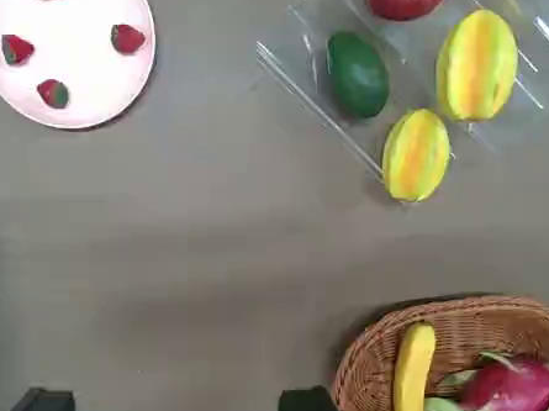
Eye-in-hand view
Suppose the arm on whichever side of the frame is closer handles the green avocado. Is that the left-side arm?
no
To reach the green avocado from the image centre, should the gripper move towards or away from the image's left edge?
away from
